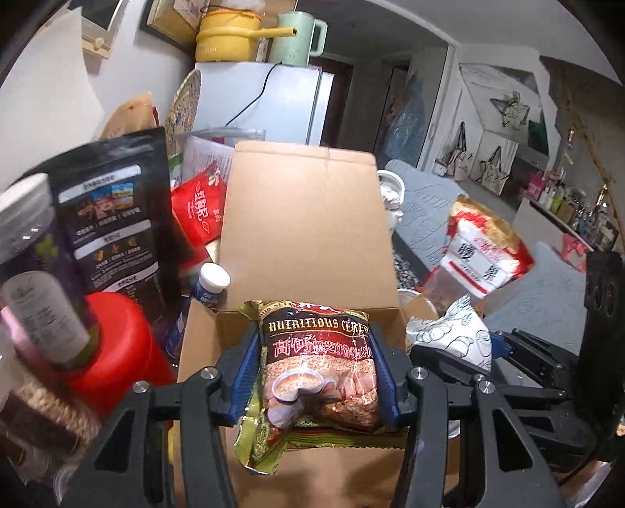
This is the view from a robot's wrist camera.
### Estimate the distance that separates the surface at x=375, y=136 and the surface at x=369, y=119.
Somewhere around 12.1 inches.

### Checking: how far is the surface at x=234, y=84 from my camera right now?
Depth: 24.8 inches.

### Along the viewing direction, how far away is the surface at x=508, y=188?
Close to 72.5 inches.

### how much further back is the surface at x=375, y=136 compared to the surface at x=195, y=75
By about 92.9 inches.

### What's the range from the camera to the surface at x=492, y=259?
That's 11.9 inches.

